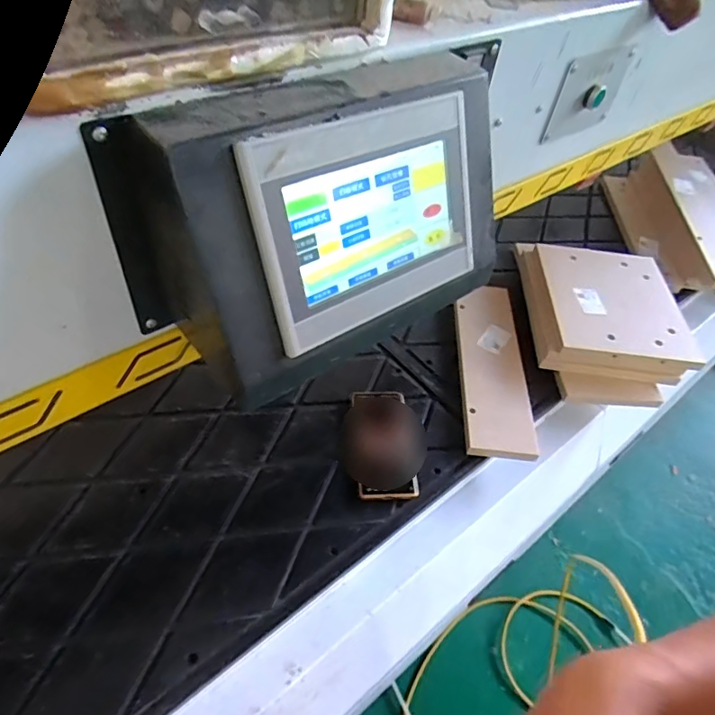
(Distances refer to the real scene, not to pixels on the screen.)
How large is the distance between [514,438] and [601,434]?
21.7 centimetres

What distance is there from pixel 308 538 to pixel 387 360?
1.010ft

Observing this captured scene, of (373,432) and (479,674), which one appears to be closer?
(373,432)

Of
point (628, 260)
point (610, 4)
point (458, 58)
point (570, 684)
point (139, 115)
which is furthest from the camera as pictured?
point (628, 260)

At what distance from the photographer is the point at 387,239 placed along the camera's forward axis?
1.329 ft

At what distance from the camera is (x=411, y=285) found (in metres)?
0.433

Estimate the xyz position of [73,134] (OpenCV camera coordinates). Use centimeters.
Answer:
(-16.6, -13.0, 30.1)

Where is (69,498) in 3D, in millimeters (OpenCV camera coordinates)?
(-345, 169, 619)

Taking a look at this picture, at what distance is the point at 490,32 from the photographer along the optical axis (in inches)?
18.39

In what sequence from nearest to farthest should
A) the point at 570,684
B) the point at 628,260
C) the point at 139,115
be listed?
the point at 570,684 → the point at 139,115 → the point at 628,260

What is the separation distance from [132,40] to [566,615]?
1564 mm

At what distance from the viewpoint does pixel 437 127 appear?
39.4 centimetres

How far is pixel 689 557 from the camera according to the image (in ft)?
5.121

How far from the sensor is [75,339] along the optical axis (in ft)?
1.292

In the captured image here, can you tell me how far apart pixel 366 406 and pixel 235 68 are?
19.23 inches

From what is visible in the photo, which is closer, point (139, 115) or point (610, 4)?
point (139, 115)

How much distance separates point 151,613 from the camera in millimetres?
545

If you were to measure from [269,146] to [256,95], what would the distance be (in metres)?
0.050

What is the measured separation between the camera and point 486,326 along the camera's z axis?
0.846 metres

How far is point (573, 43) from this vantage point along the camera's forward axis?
1.798 feet

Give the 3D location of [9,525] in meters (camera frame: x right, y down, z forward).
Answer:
(-0.398, 0.192, 0.589)

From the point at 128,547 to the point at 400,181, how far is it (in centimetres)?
49.5
